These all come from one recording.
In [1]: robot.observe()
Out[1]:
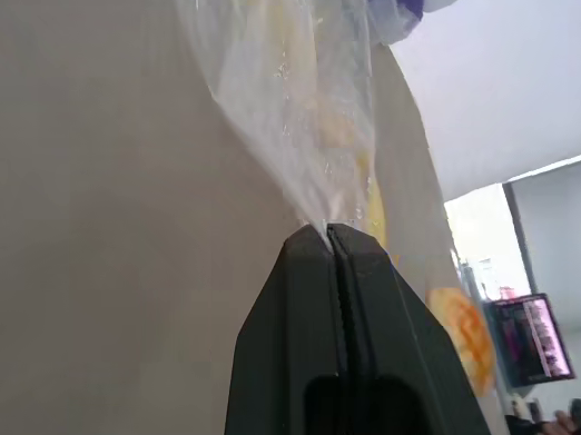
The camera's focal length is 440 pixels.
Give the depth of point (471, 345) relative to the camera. About 38.0 cm.
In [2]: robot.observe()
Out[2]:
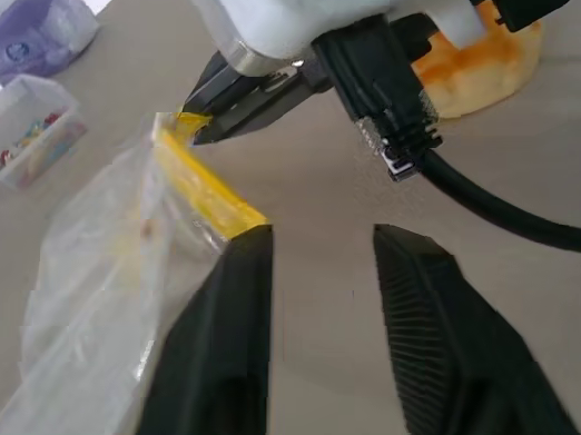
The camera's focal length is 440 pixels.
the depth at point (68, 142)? Its depth is about 40.7 cm.
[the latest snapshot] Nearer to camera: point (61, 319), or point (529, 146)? Pretty sure it's point (529, 146).
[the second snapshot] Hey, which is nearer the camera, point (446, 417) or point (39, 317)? Going with point (446, 417).
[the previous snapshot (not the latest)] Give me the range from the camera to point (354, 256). 7.8 cm, roughly.
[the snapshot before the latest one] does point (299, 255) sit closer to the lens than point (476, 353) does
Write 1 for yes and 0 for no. 1
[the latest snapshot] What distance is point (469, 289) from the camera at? I'd estimate 7.2 cm.
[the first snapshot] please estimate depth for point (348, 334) Roughly 6.6 cm from the viewpoint.
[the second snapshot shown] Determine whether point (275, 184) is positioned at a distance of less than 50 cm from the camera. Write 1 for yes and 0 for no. 1
